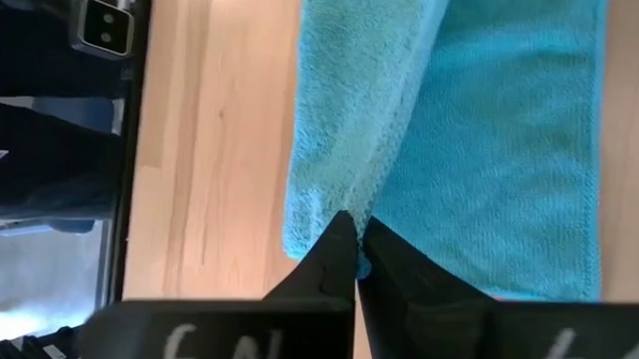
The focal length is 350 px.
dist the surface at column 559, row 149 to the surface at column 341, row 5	14 cm
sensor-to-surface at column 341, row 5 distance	21 cm
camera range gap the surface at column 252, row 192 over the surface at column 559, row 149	10 cm
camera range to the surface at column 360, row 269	8 cm
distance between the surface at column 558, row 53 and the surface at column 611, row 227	8 cm
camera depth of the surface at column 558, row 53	16 cm
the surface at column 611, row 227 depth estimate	15 cm
